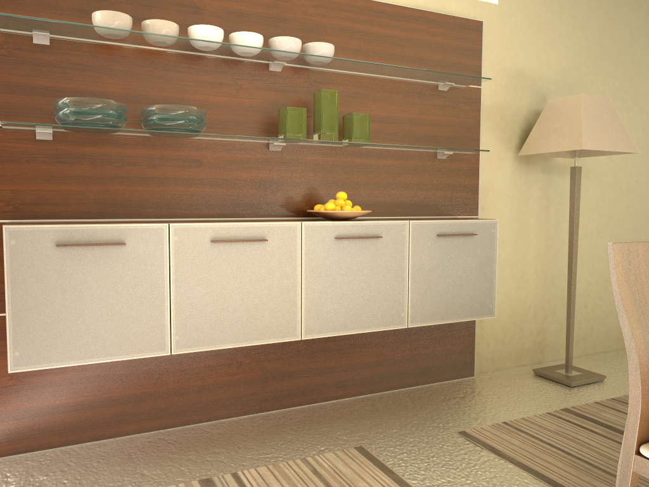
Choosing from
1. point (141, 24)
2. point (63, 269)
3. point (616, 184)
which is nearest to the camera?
point (63, 269)

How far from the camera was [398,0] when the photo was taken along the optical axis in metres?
3.26

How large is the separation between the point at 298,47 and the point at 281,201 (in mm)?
779

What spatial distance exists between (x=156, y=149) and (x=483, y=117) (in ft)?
6.79

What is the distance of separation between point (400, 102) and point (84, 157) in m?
1.75

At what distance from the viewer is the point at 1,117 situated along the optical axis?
2384 millimetres

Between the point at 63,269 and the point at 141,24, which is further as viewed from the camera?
the point at 141,24

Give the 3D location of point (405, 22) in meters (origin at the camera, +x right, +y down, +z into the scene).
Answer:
(0.47, -1.28, 3.24)

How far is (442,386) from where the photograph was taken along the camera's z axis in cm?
347

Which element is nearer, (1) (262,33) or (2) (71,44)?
(2) (71,44)

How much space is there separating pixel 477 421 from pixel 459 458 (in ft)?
1.53

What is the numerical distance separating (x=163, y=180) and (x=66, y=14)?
0.82m

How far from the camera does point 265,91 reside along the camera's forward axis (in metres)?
2.90

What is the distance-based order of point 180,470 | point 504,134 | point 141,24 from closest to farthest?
point 180,470 < point 141,24 < point 504,134

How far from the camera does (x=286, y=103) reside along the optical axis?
295 cm

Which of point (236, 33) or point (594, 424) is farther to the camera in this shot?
point (594, 424)

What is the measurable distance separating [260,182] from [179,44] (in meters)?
0.77

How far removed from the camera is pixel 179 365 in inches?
110

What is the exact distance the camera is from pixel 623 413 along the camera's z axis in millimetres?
3024

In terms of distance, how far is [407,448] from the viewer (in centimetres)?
259

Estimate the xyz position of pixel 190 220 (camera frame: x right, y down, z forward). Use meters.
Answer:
(-0.66, -0.11, 2.76)

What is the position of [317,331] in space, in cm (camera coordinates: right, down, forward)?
(-4, 43, 274)

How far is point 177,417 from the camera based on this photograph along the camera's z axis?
2805mm
